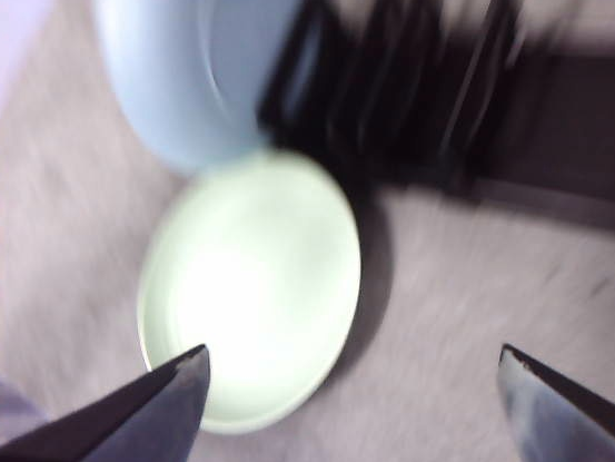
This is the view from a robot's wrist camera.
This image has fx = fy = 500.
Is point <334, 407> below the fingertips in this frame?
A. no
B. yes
B
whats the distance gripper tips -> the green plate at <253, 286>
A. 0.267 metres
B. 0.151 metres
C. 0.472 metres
A
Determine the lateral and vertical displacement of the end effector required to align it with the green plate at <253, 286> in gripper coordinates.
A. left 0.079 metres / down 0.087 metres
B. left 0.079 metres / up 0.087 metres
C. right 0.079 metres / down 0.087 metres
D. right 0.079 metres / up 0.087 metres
A
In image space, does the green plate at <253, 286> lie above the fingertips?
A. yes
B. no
A
